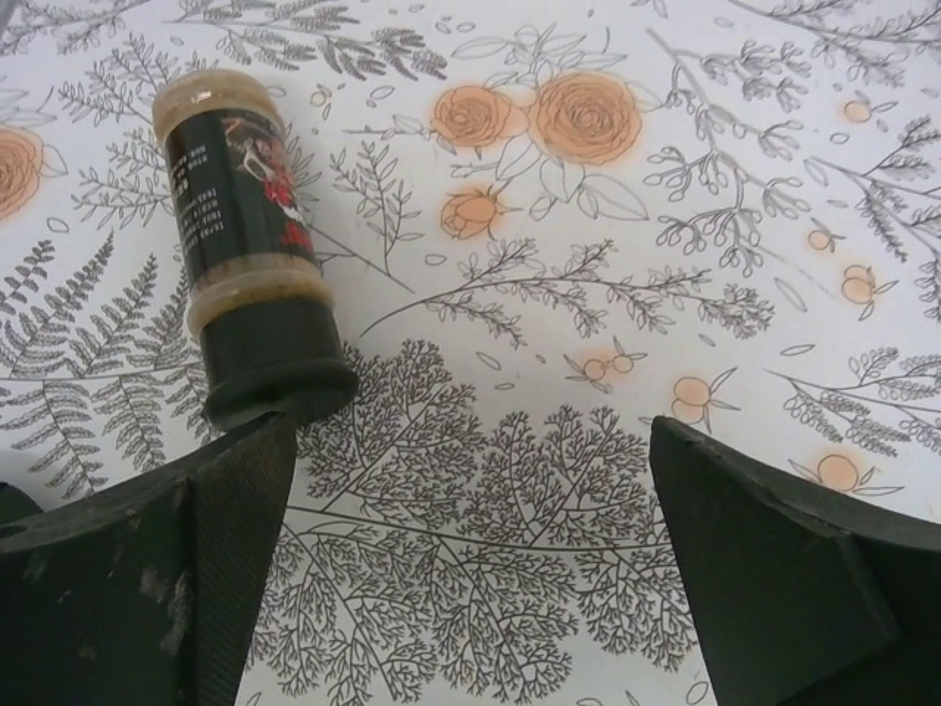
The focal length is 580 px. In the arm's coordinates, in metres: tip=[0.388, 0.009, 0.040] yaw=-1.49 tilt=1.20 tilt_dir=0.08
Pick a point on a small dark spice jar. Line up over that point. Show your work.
Small dark spice jar: pixel (243, 265)
Where the gripper would land: (470, 445)
Offset right in the image ~ -0.061 m
Offset up in the image ~ 0.041 m
Image right, in the arm's axes = (cos(yaw), sin(yaw)) = (cos(-1.49), sin(-1.49)) = (0.081, -0.997)
Image up, in the arm's axes = (-sin(yaw), cos(yaw)) = (0.997, 0.081)
Move = offset right * image right + offset up * image up = -0.061 * (0.081, -0.997) + 0.041 * (0.997, 0.081) = (0.036, 0.064) m
Goal = tip + move = (0.388, 0.009) + (0.036, 0.064) = (0.424, 0.073) m
Distance to move = sqrt(0.036**2 + 0.064**2) = 0.073 m
Already lined up (within 0.02 m)? 0.073 >= 0.02, so no
